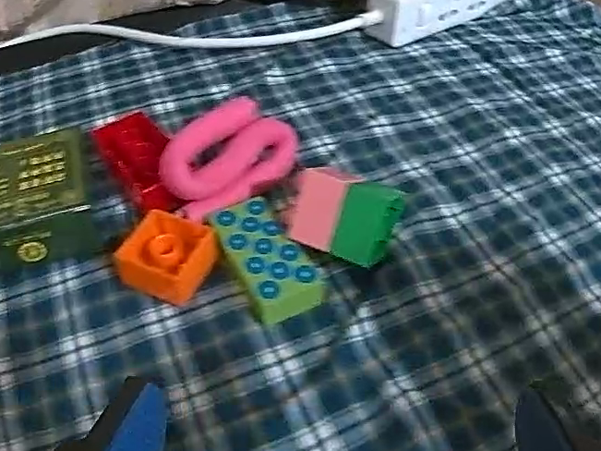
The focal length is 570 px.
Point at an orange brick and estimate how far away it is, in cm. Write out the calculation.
Location: (168, 254)
Edges: (125, 239), (208, 272)
Size in pixels = sqrt((208 - 125)^2 + (272 - 239)^2) = 89 px
Real size ≈ 3.9 cm
Depth = focal length * real size / size in pixels = 570 * 3.9 / 89 = 25.0 cm
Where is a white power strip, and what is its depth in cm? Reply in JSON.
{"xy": [414, 8], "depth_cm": 39.9}
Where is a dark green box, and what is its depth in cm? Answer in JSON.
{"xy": [24, 201], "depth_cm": 23.1}
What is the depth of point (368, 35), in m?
0.422
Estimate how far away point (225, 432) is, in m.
0.197
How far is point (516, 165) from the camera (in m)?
0.321
